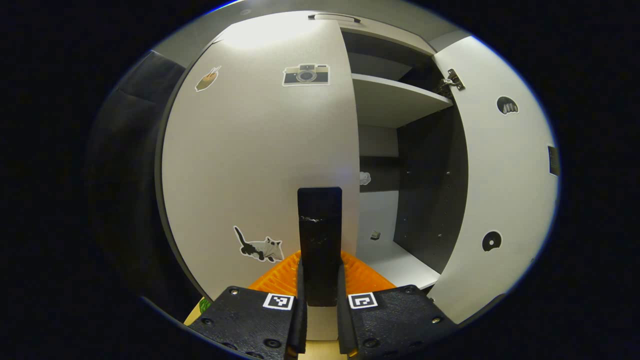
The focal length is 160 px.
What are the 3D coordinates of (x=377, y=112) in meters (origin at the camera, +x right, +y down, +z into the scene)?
(0.140, -0.190, 0.331)

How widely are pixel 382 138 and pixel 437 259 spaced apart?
42.2cm

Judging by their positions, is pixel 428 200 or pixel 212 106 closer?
pixel 212 106

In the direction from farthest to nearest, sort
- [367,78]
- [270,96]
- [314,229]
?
[367,78] > [270,96] > [314,229]

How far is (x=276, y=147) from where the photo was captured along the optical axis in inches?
5.97

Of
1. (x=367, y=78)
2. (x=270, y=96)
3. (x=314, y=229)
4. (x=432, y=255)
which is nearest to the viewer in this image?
(x=314, y=229)

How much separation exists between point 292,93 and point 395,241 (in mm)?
553

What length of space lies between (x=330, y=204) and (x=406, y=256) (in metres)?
0.429

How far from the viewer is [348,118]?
0.499 feet

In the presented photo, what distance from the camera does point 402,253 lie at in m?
0.396

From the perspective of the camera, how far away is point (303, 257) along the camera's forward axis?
0.375 ft

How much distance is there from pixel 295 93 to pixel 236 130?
0.078 metres

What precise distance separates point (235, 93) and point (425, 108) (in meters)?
0.356

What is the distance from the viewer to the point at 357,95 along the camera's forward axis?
25.0 cm

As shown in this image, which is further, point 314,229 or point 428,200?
point 428,200

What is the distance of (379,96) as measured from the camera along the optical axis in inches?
9.52

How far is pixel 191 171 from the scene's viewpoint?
5.62 inches

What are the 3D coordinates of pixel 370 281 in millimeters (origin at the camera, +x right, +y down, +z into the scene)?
(34, 74, 82)

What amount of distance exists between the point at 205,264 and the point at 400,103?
46.6cm

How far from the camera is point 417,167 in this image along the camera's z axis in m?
0.371

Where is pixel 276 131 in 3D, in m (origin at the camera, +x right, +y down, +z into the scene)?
(-0.044, -0.058, 0.150)

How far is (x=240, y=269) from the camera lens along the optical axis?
0.158 m

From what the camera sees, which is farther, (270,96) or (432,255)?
(432,255)
